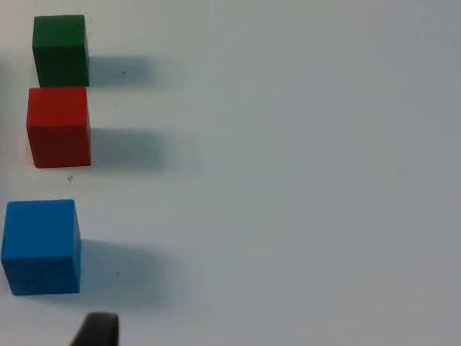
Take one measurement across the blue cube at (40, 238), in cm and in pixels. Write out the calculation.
Actual size ≈ 6.9 cm
Edges: (40, 201), (40, 294)
Size in the image = 294 - 201 = 93 px
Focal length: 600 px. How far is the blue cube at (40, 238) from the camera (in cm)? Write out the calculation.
Depth = focal length × actual size / size in the image = 600 × 6.9 / 93 = 44.5 cm
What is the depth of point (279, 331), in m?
0.43
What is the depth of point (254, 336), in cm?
42.6
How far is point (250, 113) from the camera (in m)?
0.58
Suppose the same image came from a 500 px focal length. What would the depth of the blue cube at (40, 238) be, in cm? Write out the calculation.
Depth = focal length × actual size / size in the image = 500 × 6.9 / 93 = 37.1 cm
